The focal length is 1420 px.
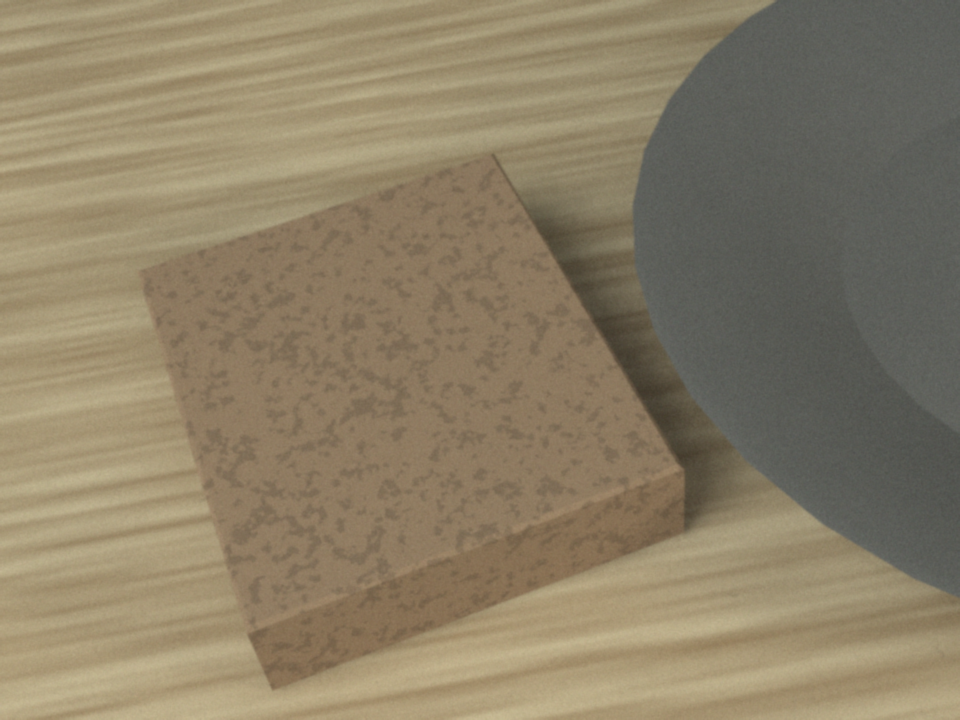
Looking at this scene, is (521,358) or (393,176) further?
(393,176)

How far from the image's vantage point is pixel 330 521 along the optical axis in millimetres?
236

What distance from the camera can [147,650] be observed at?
0.247 metres

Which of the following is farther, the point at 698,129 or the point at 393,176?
the point at 393,176

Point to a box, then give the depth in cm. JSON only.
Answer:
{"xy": [403, 417], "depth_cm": 24.9}

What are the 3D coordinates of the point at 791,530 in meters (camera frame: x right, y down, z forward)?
(0.054, 0.030, 0.249)

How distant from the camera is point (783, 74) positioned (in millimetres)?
307

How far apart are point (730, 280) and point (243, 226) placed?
111 millimetres

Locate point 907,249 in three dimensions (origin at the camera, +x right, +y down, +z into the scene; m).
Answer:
(0.085, -0.022, 0.285)

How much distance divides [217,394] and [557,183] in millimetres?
98

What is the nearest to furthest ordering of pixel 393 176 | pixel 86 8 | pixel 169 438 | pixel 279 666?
pixel 279 666, pixel 169 438, pixel 393 176, pixel 86 8

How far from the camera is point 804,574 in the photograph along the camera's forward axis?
24.3 centimetres

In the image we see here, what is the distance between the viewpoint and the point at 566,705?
232 mm

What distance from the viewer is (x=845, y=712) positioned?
0.741 feet

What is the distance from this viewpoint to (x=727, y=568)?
0.245 metres

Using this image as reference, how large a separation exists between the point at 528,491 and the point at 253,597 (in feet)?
0.157

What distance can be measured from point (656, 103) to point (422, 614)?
0.145 m

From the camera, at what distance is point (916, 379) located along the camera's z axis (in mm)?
263
